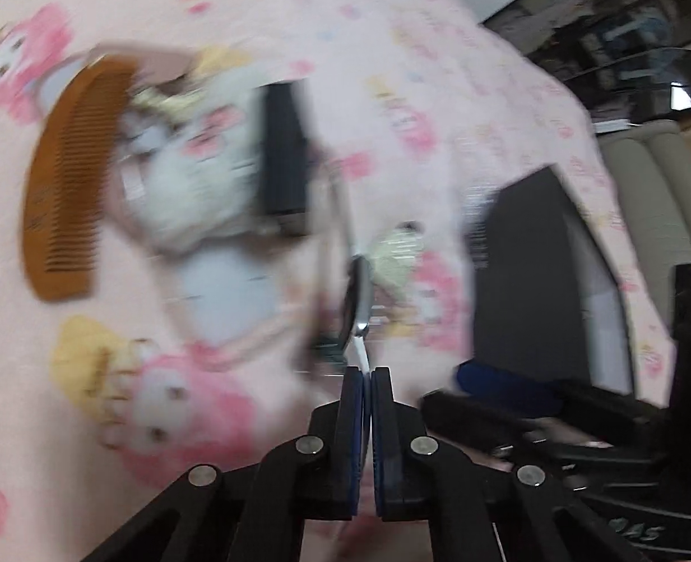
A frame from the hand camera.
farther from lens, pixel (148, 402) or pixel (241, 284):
pixel (241, 284)
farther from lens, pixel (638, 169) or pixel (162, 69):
pixel (638, 169)
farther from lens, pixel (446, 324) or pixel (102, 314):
pixel (446, 324)
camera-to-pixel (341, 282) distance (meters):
0.21
